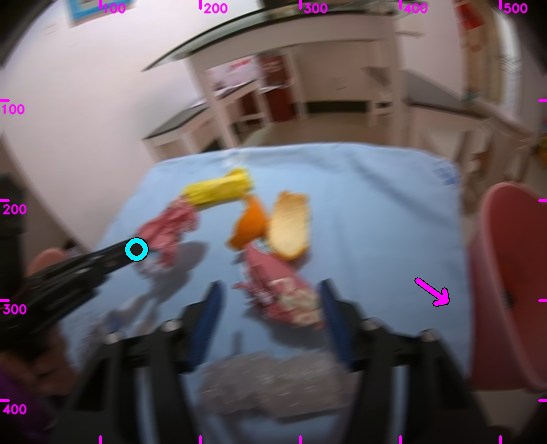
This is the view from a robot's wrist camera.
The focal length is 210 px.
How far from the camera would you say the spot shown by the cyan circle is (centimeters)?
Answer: 15.1 cm.
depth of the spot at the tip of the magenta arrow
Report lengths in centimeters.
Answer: 10.8 cm.
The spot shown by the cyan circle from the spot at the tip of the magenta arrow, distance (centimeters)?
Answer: 24.8 cm.
